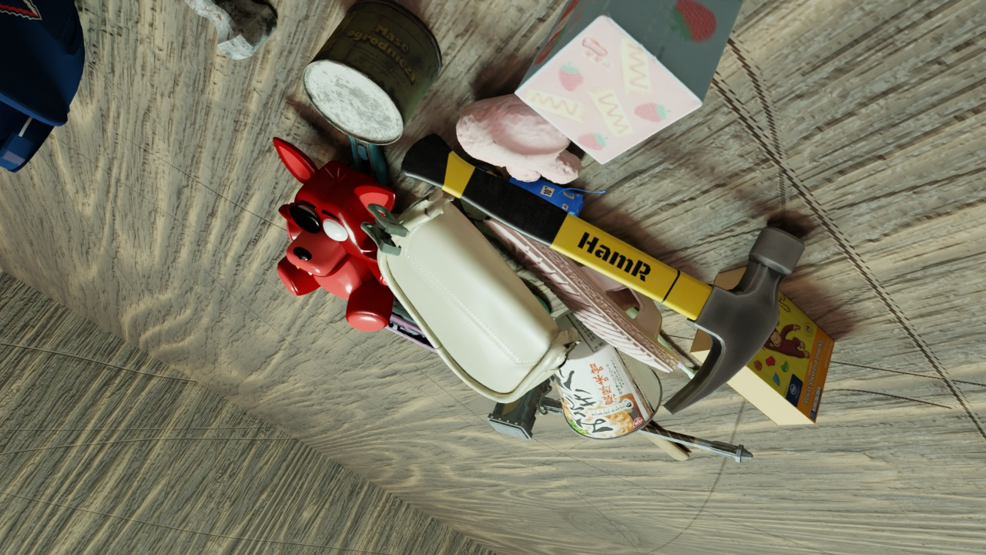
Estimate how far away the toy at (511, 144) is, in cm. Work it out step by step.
Edge pixels: (461, 112), (580, 170)
True span: about 11.1 cm
Span in the image = sqrt((580 - 461)^2 + (170 - 112)^2) = 132 px
Focal length: about 710 px
Depth = focal length * true span / span in the image = 710 * 11.1 / 132 = 59.7 cm
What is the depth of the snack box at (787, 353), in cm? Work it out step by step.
Edge pixels: (698, 329), (815, 422)
True span: about 13.7 cm
Span in the image = sqrt((815 - 698)^2 + (422 - 329)^2) = 149 px
Depth = focal length * true span / span in the image = 710 * 13.7 / 149 = 65.3 cm
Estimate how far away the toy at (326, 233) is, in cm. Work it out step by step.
Edge pixels: (274, 137), (384, 327)
True span: about 24.1 cm
Span in the image = sqrt((384 - 274)^2 + (327 - 137)^2) = 220 px
Depth = focal length * true span / span in the image = 710 * 24.1 / 220 = 77.8 cm
